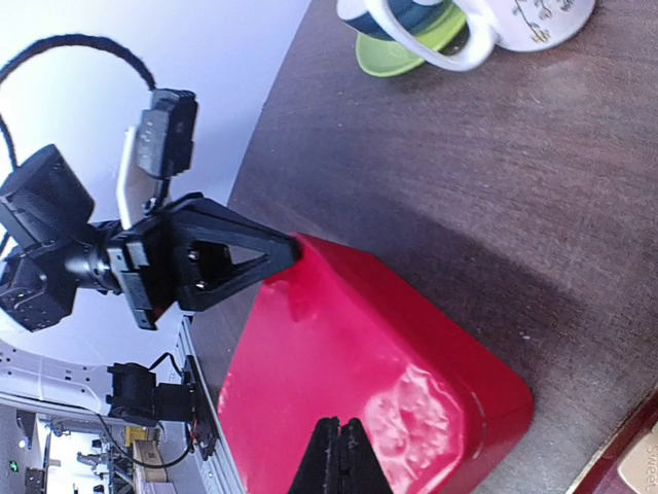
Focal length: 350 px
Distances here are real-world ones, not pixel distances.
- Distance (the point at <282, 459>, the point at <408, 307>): 4.6 inches
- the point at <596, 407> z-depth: 4.4 inches
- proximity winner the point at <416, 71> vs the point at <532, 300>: the point at <532, 300>
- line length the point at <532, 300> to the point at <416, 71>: 8.0 inches
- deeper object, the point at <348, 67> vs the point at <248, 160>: the point at <248, 160>
